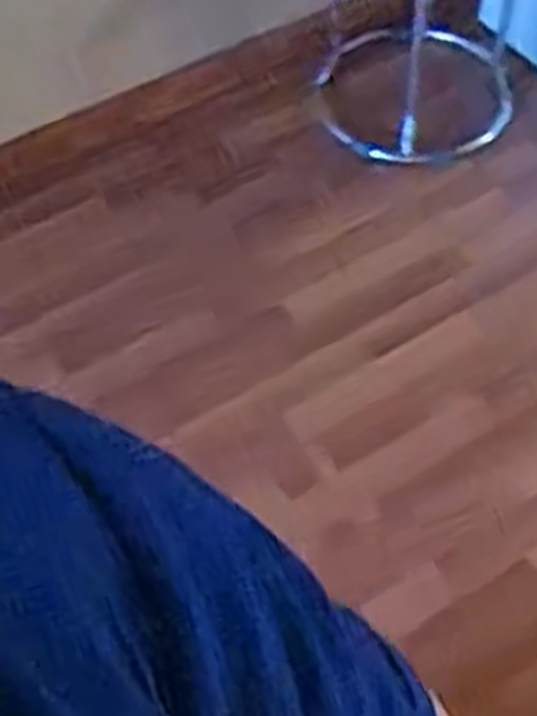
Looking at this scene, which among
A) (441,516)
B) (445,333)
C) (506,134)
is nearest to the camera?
(441,516)

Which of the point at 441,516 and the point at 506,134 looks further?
the point at 506,134

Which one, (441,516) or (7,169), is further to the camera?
(7,169)

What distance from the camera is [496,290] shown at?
174.0cm

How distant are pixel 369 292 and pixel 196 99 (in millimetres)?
478

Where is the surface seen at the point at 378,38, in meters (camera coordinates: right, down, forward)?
(0.204, -0.590, 1.938)

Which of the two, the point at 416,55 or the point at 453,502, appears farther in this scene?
the point at 416,55

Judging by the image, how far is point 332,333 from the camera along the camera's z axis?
5.683 ft

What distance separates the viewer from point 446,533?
5.009 feet

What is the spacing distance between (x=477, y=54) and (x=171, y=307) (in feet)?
2.45

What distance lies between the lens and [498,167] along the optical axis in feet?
6.17

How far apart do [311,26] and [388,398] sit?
765mm

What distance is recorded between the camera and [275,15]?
196.6 centimetres

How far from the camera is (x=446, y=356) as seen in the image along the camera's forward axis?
1.69 meters

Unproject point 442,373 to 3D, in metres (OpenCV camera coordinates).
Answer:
(0.278, 0.024, 1.670)

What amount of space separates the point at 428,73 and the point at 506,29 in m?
0.17

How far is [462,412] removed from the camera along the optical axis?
1.62 metres

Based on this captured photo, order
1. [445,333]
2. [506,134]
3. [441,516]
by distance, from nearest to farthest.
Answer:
[441,516] < [445,333] < [506,134]

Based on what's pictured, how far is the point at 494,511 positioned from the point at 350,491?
8.38 inches

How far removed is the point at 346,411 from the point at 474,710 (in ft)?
1.58

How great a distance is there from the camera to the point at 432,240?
1794mm

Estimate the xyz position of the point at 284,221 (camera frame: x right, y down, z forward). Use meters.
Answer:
(0.029, -0.239, 1.844)

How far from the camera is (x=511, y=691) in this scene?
139.6 centimetres
